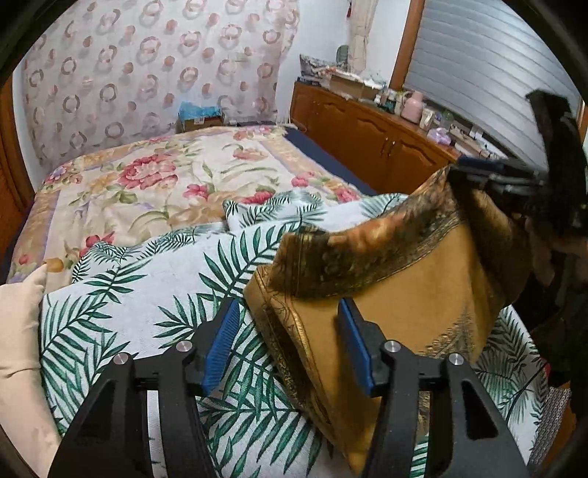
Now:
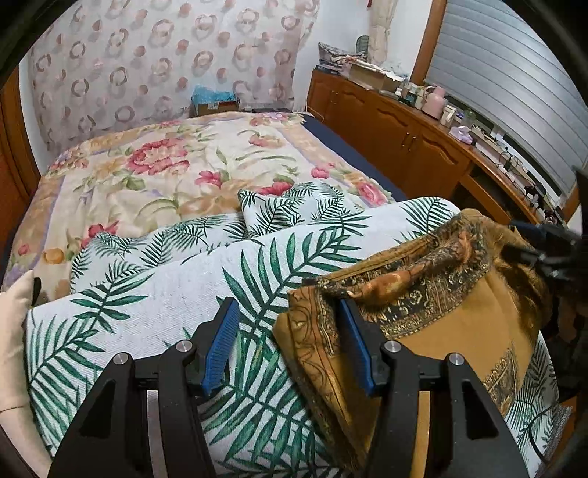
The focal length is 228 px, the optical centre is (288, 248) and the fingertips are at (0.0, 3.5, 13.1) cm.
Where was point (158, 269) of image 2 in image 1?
[156, 256]
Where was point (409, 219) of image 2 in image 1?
[364, 214]
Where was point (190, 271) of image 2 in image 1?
[180, 256]
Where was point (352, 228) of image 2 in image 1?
[310, 222]
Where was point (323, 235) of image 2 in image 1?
[292, 227]
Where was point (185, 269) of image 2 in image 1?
[178, 255]
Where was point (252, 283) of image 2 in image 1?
[227, 264]
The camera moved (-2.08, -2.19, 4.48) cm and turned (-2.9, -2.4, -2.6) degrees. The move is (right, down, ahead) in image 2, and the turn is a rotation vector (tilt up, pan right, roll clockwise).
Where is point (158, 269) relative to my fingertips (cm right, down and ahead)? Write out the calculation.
Match in image 1: (156, 256)
Lens distortion: too large to triangulate
Estimated depth ≈ 13.7 cm
Right of the camera ≈ -8.8 cm
Down from the camera ≈ 1.5 cm
Offset = (right, down, depth) − fingertips = (-8.8, 1.5, 13.7) − (0.0, 3.5, 13.1) = (-8.8, -2.0, 0.6) cm
Would closing now pinch that exact spot? no
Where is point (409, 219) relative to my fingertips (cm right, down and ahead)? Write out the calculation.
Match in image 1: (364, 214)
Lens distortion: too large to triangulate
Estimated depth ≈ 22.3 cm
Right of the camera ≈ 13.2 cm
Down from the camera ≈ -3.1 cm
Offset = (right, down, depth) − fingertips = (13.2, -3.1, 22.3) − (0.0, 3.5, 13.1) = (13.2, -6.6, 9.2) cm
Would closing now pinch that exact spot? no
